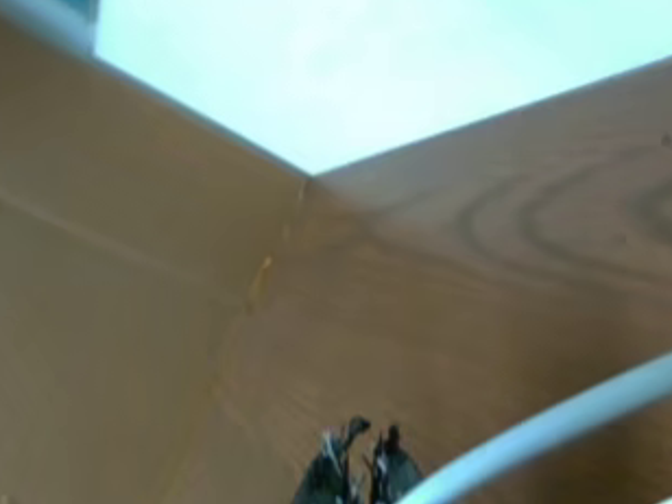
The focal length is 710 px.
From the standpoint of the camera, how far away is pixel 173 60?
87.1 cm

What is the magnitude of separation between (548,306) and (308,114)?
18.99 inches

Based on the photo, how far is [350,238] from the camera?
78.3cm

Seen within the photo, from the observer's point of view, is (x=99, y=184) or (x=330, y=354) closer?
(x=330, y=354)

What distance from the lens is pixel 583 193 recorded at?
438 mm

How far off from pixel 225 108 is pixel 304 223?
187mm

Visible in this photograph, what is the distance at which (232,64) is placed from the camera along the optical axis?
79.3cm

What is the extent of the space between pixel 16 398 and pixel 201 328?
25.6cm

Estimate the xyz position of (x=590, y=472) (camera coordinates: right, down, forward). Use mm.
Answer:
(121, 105, 334)

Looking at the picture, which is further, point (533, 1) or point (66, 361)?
point (66, 361)

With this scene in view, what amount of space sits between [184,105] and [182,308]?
0.936 ft

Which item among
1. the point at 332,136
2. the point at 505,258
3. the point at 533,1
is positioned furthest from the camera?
the point at 332,136

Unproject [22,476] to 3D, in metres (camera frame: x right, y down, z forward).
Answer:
(-0.412, 0.296, 0.929)

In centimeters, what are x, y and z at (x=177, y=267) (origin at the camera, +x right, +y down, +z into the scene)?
(-22.1, 2.1, 99.4)

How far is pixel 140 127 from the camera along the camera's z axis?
97.6 centimetres

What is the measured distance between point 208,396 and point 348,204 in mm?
365

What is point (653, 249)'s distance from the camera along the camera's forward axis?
36.4cm

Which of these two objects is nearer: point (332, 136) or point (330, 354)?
point (330, 354)

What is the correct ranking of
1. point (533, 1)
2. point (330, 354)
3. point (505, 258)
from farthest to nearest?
point (330, 354) → point (505, 258) → point (533, 1)

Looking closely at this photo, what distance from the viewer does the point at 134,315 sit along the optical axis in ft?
3.195

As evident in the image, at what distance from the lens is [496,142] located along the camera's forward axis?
22.70 inches

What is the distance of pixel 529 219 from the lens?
1.579 feet

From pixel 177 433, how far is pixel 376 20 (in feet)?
2.194
